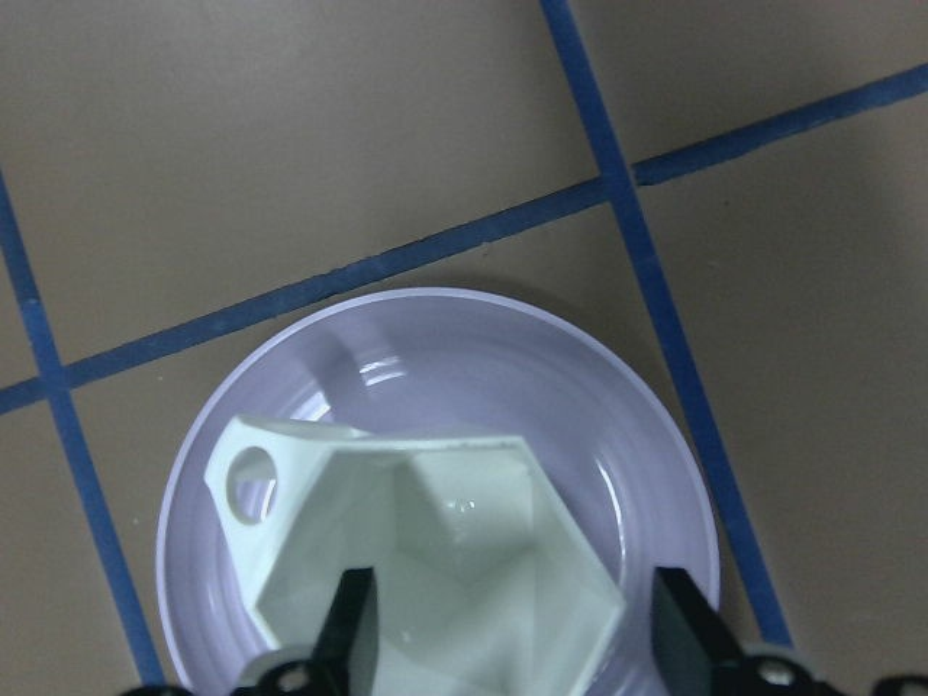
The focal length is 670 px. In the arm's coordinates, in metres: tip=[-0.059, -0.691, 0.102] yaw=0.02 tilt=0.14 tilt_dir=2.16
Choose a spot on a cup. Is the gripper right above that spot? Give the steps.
Cup: at (434, 567)
Going straight down, the gripper lands at: (519, 518)
Offset right in the image ≈ -0.029 m
Offset up in the image ≈ -0.017 m
Image right, in the arm's axes = (cos(yaw), sin(yaw)) = (cos(0.02), sin(0.02)) = (1.000, 0.020)
Image up, in the arm's axes = (-sin(yaw), cos(yaw)) = (-0.020, 1.000)
Move = offset right * image right + offset up * image up = -0.029 * (1.000, 0.020) + (-0.017) * (-0.020, 1.000) = (-0.029, -0.018) m
New position = tip + move = (-0.059, -0.691) + (-0.029, -0.018) = (-0.088, -0.709) m
Length of the move = sqrt((-0.029)^2 + (-0.018)^2) = 0.034 m
Lined up (within 0.02 m)? 0.034 >= 0.02, so no
